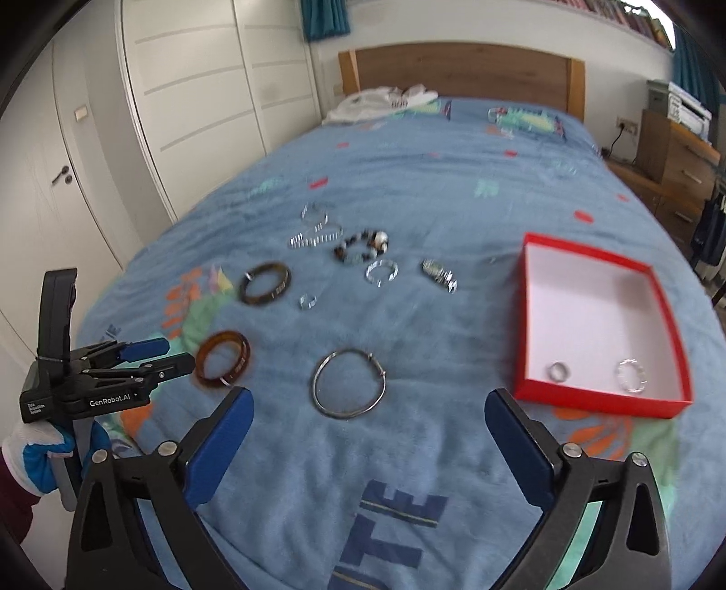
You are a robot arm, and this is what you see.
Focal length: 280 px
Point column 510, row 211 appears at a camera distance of 40.8 cm.
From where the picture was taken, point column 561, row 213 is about 40.0 cm away.
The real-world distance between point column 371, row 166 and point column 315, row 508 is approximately 65.9 cm.
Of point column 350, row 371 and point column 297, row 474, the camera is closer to point column 297, row 474.
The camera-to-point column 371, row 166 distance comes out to 60.6 cm.
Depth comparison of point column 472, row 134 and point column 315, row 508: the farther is point column 472, row 134.
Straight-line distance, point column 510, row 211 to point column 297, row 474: 47.2 cm.
